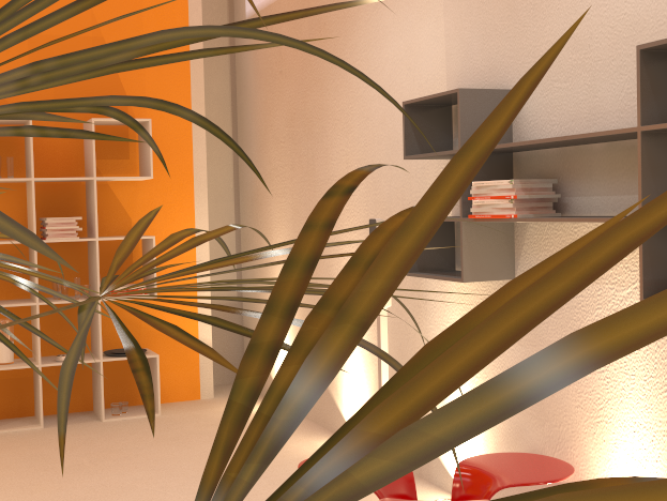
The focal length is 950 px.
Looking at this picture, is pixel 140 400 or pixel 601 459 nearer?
pixel 601 459

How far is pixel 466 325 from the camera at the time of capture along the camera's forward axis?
79 cm

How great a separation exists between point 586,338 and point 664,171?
250 centimetres

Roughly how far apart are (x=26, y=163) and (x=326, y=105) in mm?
2100

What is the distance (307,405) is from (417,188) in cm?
408

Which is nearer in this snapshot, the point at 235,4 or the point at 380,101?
the point at 380,101

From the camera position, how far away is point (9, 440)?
577 centimetres

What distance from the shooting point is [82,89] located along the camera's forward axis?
256 inches

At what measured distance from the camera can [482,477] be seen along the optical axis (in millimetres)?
3322

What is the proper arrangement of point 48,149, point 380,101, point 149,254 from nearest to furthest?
point 149,254
point 380,101
point 48,149

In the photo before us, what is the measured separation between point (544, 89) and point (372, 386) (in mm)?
2163

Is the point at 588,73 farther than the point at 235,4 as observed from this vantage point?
No

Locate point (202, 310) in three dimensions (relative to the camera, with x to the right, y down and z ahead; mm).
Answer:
(-952, 440, 6890)

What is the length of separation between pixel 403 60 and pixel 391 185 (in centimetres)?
65

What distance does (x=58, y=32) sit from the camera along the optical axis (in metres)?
6.41

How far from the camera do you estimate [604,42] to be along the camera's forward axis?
11.2 ft

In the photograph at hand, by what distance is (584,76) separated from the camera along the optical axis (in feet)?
11.6

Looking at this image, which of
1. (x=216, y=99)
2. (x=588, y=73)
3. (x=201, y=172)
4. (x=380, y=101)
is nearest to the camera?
(x=588, y=73)

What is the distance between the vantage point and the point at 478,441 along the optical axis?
170 inches

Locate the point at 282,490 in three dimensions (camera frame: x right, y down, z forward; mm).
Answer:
(-38, 176, 696)

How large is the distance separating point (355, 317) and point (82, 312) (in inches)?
45.6

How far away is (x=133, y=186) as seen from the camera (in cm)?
666

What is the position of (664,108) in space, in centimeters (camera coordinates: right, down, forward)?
(102, -44, 295)
